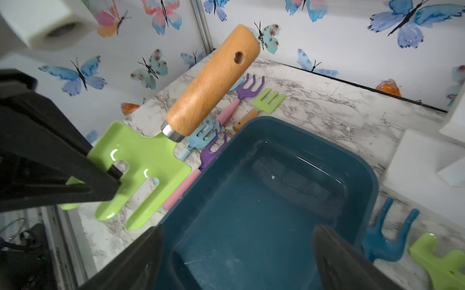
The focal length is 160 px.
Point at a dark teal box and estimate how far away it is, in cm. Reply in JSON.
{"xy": [276, 200], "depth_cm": 31.8}
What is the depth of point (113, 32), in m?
0.495
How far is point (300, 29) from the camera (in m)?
0.468
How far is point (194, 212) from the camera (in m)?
0.326
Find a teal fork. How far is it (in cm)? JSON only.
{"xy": [384, 241], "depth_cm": 25.3}
